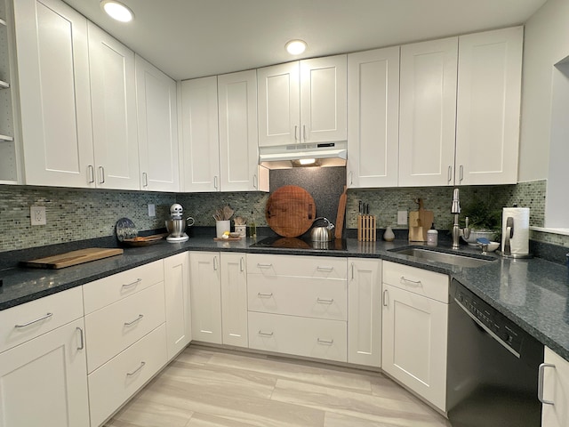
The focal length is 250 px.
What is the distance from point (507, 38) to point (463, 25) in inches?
12.4

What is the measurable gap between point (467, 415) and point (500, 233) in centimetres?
125

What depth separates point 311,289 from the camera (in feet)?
6.07

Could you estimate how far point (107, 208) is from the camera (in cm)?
202

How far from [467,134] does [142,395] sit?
2.83 metres

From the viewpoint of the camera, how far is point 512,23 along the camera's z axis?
1.64 metres

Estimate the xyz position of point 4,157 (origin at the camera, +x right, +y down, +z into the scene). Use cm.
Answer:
(-139, -28, 125)

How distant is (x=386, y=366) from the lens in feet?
5.68

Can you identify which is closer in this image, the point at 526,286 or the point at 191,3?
the point at 526,286

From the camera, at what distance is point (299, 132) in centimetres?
208

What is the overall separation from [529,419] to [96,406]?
185 centimetres

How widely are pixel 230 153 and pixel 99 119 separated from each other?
97 centimetres

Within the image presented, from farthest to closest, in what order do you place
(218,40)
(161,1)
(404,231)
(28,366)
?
1. (404,231)
2. (218,40)
3. (161,1)
4. (28,366)

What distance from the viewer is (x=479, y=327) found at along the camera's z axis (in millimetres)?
1054

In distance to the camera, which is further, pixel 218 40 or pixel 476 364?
pixel 218 40

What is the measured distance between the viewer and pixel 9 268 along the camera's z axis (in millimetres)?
1413

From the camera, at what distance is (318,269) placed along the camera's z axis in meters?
1.83

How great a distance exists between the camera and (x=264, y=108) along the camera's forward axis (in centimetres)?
215

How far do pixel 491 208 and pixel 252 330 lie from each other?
2.15 m

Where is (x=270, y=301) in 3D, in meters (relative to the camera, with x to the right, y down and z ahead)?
(-0.11, 0.68, 1.94)

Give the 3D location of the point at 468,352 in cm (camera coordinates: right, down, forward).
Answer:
(84, 63, 114)

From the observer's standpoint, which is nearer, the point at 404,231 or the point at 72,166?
the point at 72,166

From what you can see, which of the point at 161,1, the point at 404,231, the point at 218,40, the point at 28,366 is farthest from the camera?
the point at 404,231
